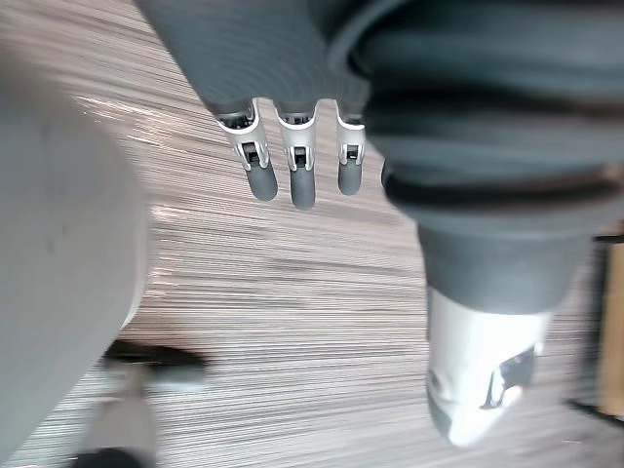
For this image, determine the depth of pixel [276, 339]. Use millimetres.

592

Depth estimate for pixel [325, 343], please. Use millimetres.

633

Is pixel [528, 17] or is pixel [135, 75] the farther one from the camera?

pixel [135, 75]

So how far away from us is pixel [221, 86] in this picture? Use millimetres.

80

